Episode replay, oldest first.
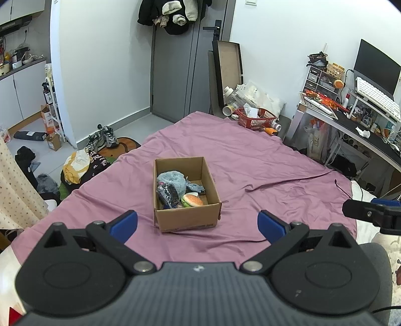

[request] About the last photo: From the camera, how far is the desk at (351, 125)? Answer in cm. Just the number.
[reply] 66.9
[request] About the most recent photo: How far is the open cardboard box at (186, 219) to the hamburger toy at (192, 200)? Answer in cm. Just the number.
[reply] 5.9
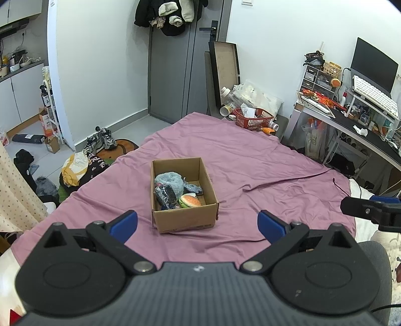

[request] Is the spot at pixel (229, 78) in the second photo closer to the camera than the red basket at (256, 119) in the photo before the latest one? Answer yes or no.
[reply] No
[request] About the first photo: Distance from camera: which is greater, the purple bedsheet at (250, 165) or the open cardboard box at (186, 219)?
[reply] purple bedsheet
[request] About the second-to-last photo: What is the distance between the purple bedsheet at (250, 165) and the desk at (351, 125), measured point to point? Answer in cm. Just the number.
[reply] 58.8
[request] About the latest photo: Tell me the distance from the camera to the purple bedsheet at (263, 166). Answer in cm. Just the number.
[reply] 69.8
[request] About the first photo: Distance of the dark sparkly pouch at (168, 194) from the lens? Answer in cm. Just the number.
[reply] 42.7
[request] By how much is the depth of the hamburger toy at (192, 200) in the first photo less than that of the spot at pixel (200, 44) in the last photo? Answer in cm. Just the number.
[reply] 77.7
